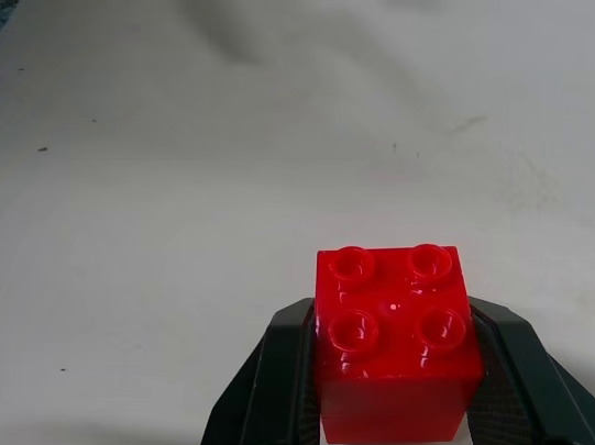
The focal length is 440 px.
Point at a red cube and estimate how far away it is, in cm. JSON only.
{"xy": [395, 342], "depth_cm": 7.7}
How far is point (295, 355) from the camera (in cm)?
7.0
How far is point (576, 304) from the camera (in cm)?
11.9
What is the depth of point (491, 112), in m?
0.15
